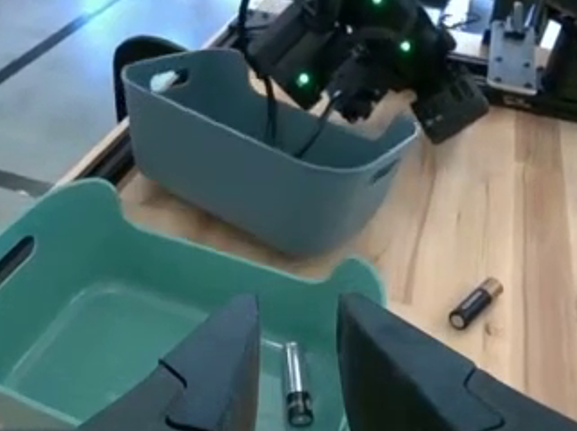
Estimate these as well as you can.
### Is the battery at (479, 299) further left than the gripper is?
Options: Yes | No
No

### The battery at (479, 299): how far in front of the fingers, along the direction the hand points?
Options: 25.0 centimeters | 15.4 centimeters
25.0 centimeters

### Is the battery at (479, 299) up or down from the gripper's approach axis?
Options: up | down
down

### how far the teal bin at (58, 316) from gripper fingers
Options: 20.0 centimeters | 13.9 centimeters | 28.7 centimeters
28.7 centimeters

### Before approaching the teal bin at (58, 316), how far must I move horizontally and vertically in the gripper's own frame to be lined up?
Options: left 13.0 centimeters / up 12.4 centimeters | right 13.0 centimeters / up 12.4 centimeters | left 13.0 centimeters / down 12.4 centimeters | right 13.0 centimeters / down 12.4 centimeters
left 13.0 centimeters / down 12.4 centimeters

